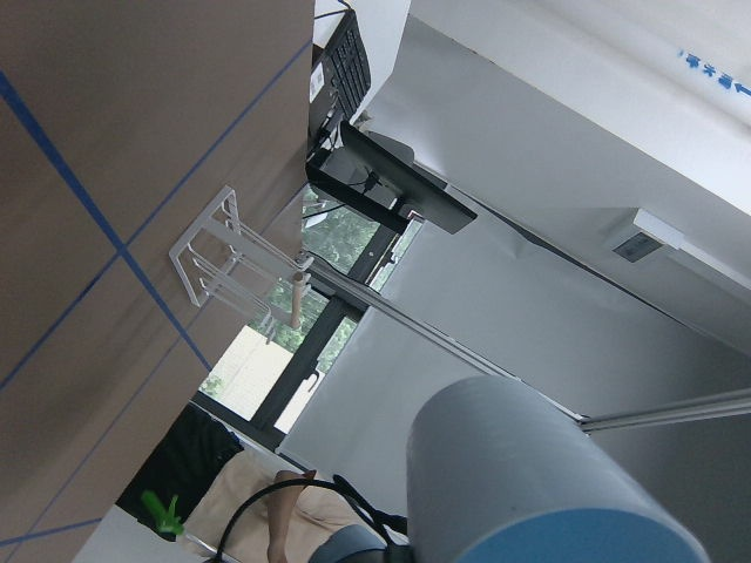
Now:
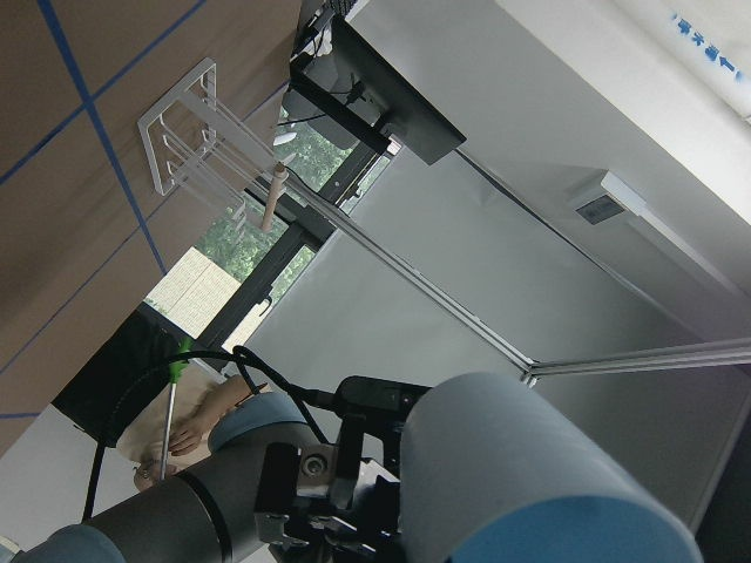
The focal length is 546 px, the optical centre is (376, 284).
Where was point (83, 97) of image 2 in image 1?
[117, 247]
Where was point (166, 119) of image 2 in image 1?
[193, 244]
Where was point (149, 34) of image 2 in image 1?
[170, 182]
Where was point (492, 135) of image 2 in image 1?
[517, 188]
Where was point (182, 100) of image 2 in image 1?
[206, 227]
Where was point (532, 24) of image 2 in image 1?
[539, 81]
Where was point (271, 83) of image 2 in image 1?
[291, 188]
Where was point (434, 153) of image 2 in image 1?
[452, 227]
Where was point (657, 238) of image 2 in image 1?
[703, 270]
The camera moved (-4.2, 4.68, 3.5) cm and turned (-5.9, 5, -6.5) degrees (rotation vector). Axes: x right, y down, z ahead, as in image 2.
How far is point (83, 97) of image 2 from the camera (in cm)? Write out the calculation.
In image 1: (117, 247)
Lens distortion: small
With the camera's turn undone = (117, 247) rotated by (5.9, -5, 6.5) degrees = (61, 153)
Shift in y = 153 - 97 = 56 px
Pixels from centre = 153 - 284 = -131 px
Depth = (focal length * move down - pixels from centre * move ahead) / shift = (546 * 4.68 - (-131) * 3.5) / 56 = (2555.28 - (-458.5)) / 56 = 3013.78 / 56 = 53.8 cm
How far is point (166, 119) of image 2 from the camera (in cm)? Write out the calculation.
In image 1: (193, 244)
Lens distortion: small
With the camera's turn undone = (193, 244) rotated by (5.9, -5, 6.5) degrees = (144, 160)
Shift in y = 160 - 119 = 41 px
Pixels from centre = 160 - 284 = -124 px
Depth = (focal length * move down - pixels from centre * move ahead) / shift = (546 * 4.68 - (-124) * 3.5) / 41 = (2555.28 - (-434)) / 41 = 2989.28 / 41 = 72.9 cm
